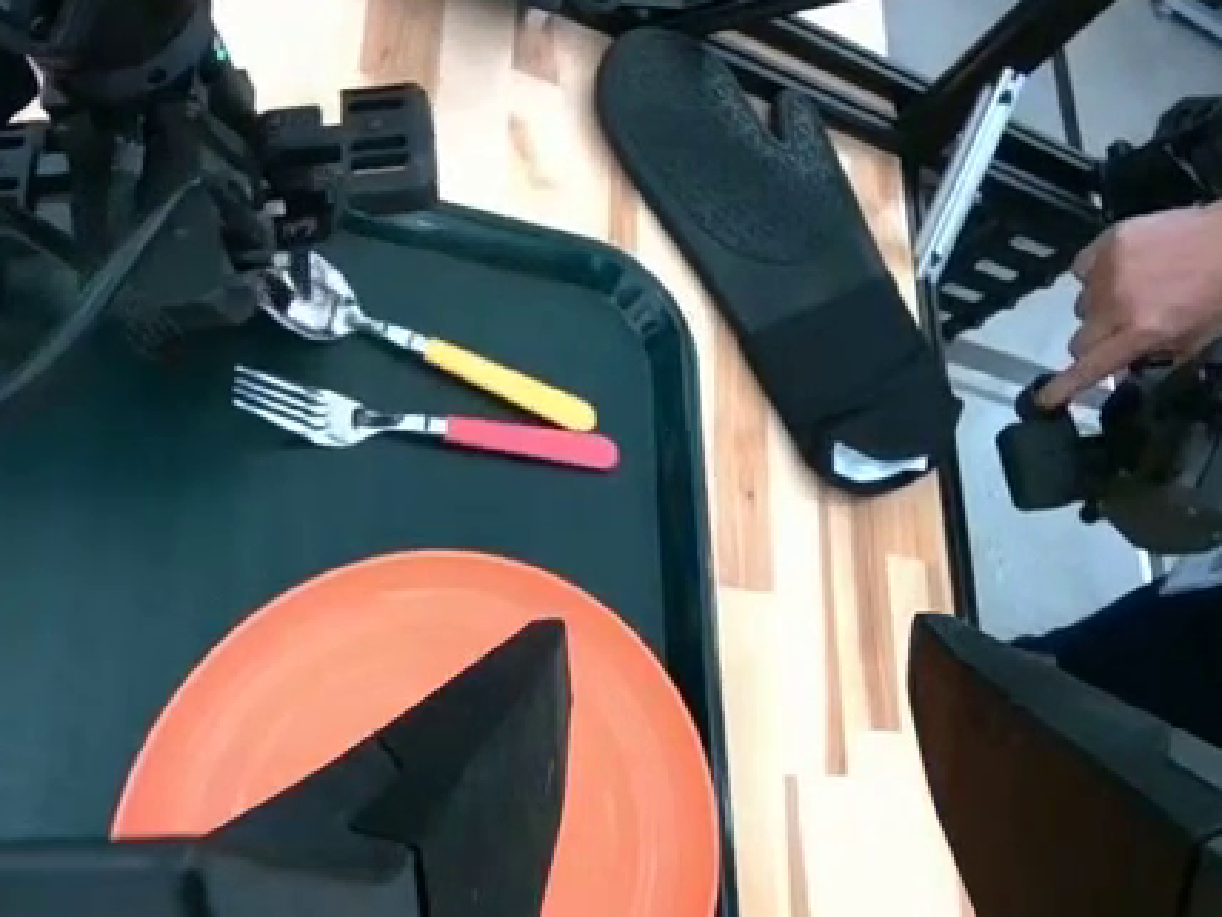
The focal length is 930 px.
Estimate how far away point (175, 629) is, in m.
0.390
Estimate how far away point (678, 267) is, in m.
0.595
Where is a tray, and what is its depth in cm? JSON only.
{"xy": [84, 535], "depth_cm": 38.5}
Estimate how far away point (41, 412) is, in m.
0.393
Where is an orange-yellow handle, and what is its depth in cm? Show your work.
Position in the image: (489, 375)
Edges: (430, 346), (595, 424)
Size in pixels = sqrt((595 - 430)^2 + (424 - 346)^2) = 183 px
Actual size: about 9.7 cm
Distance from the camera = focal length * actual size / size in pixels = 930 * 9.7 / 183 = 49.3 cm
